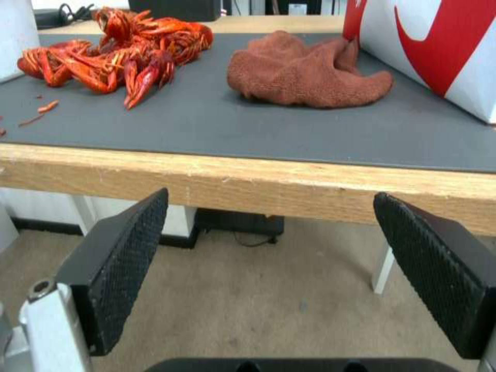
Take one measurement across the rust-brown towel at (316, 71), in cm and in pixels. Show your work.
Real span ~ 17.7 cm
Edge pixels: (229, 62), (393, 80)
Apparent span = sqrt((393 - 229)**2 + (80 - 62)**2) = 165 px
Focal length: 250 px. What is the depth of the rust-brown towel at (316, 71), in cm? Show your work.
Distance = focal length * real span / apparent span = 250 * 17.7 / 165 = 26.8 cm
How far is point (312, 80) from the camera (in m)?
0.26
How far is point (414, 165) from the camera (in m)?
0.18
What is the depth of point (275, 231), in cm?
114.6
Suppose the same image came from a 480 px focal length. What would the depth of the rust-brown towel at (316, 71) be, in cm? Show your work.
Distance = focal length * real span / apparent span = 480 * 17.7 / 165 = 51.5 cm
